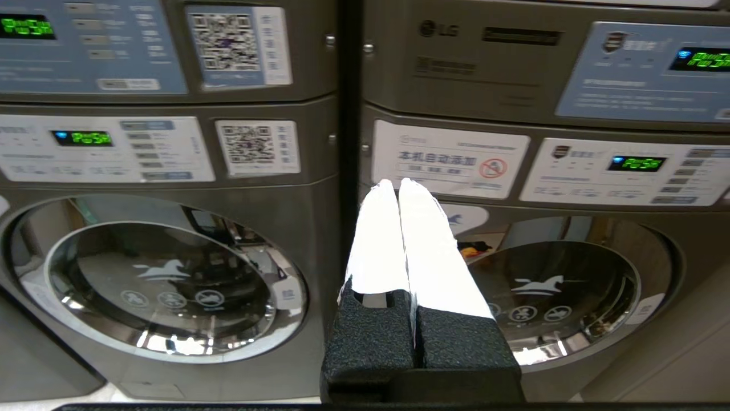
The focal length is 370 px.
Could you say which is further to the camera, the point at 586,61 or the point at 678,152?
the point at 678,152

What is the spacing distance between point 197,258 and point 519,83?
0.598 meters

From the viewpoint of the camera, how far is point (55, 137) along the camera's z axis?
1.556 ft

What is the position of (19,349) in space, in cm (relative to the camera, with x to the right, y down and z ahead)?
(-86.3, 35.3, 91.5)

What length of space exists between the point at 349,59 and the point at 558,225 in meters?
0.403

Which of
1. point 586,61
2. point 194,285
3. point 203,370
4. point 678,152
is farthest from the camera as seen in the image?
point 203,370

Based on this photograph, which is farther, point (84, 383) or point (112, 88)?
point (84, 383)

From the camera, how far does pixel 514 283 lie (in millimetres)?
711

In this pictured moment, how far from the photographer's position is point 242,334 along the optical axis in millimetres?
864

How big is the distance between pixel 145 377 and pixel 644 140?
1210 mm

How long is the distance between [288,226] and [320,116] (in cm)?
21.1

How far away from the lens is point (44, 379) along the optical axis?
1027 millimetres

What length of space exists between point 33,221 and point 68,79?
0.308m

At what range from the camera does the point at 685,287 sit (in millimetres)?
743

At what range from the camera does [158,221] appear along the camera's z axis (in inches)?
23.61

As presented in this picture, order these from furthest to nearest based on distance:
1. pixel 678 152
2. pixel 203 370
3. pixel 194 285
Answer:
1. pixel 203 370
2. pixel 194 285
3. pixel 678 152

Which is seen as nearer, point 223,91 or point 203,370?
point 223,91

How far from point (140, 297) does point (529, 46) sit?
2.672ft

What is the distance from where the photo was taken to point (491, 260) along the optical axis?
656mm

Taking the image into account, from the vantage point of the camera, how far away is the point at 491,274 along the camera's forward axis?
0.688 metres

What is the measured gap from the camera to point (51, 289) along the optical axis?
70.7cm

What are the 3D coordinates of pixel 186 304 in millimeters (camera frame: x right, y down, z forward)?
(-379, 204, 776)

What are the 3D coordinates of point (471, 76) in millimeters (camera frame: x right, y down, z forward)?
(116, -145, 415)
